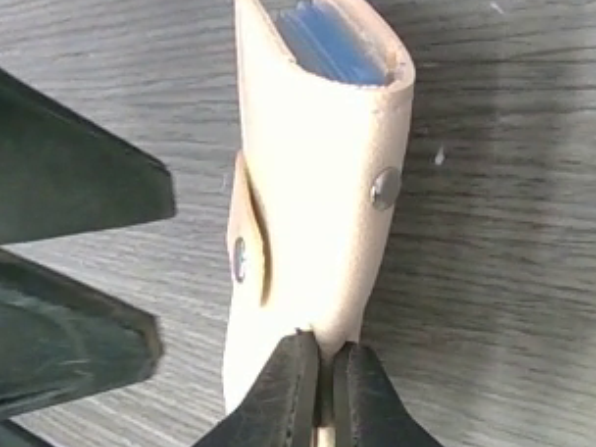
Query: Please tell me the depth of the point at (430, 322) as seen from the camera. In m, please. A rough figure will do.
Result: 0.19 m.
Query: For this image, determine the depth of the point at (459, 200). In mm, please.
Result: 181 mm.
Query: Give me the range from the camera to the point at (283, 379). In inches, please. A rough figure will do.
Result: 5 in.
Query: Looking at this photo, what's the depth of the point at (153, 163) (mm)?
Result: 197 mm.
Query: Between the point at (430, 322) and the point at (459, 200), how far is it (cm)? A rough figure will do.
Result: 3 cm.
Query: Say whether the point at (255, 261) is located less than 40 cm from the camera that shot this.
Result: Yes.
